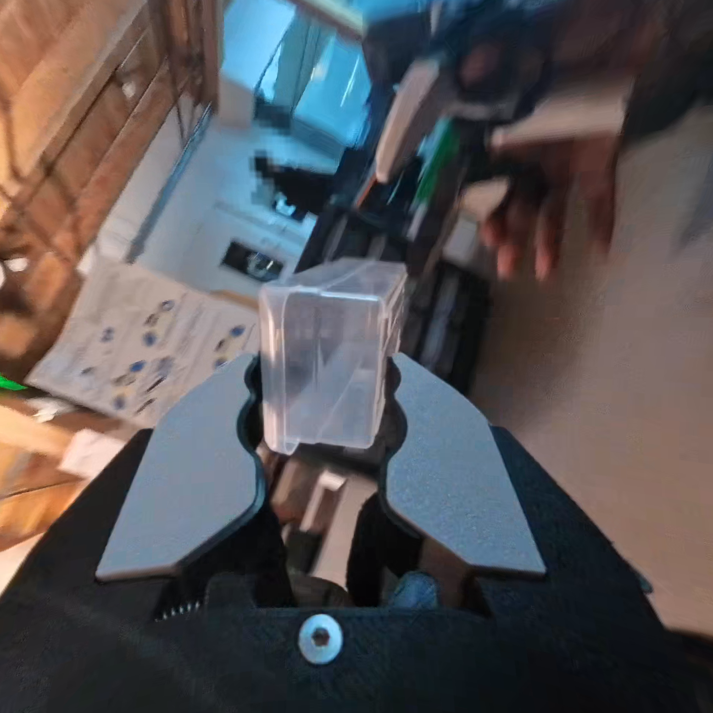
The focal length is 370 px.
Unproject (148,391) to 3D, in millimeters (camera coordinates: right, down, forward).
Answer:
(-393, 68, 648)

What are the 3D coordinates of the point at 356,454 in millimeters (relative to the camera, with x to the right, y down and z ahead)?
(-4, 90, 329)

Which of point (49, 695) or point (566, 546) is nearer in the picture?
point (49, 695)

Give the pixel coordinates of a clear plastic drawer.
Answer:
(325, 364)

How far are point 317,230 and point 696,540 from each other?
1.162ft

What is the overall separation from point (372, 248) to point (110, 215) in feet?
17.930

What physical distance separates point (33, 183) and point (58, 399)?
6.916 ft

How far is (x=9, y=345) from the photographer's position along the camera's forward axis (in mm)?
3399

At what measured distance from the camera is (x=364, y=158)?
3417mm

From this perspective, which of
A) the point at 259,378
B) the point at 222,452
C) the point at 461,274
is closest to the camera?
the point at 222,452

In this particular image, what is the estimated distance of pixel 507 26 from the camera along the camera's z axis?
189mm

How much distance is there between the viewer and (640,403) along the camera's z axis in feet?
0.753

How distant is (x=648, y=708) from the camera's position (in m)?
0.047

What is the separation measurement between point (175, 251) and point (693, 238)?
5.434m

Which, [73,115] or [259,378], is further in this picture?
[73,115]

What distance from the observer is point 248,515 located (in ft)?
0.218

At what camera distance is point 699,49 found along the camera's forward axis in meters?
0.203

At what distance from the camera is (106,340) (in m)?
0.671
